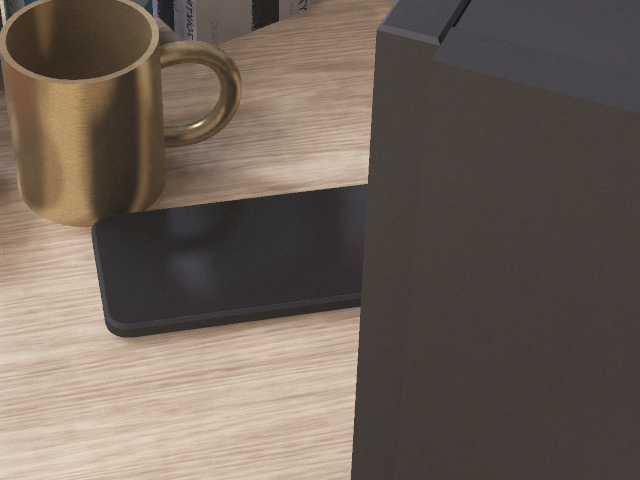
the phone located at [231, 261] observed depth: 27.1 in
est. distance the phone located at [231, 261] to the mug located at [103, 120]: 3.2 in
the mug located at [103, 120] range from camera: 26.6 in
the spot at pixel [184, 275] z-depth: 26.8 in
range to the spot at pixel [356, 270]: 27.0 in
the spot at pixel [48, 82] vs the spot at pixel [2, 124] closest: The spot at pixel [48, 82]
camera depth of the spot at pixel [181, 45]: 27.5 in
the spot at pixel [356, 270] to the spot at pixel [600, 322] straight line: 13.6 in
